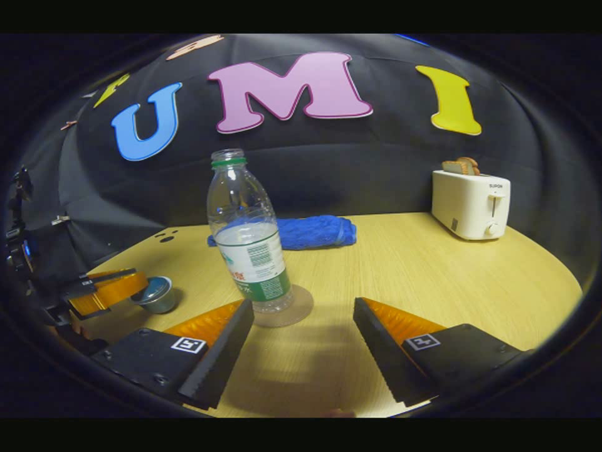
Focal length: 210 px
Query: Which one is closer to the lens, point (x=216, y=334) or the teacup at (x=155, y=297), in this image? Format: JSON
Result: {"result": "point (x=216, y=334)"}
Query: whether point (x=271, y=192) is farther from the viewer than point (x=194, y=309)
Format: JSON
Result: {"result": true}
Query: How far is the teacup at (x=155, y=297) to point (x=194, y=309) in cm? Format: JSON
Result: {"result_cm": 6.5}
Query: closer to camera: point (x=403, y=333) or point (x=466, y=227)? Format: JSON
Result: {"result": "point (x=403, y=333)"}
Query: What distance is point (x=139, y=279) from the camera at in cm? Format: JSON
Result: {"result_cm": 21.4}
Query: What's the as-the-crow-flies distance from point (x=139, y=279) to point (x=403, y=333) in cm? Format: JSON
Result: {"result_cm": 31.1}
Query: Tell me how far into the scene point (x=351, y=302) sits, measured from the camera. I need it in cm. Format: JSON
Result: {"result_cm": 24.7}
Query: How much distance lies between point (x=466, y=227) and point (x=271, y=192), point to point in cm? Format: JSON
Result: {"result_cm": 50.2}
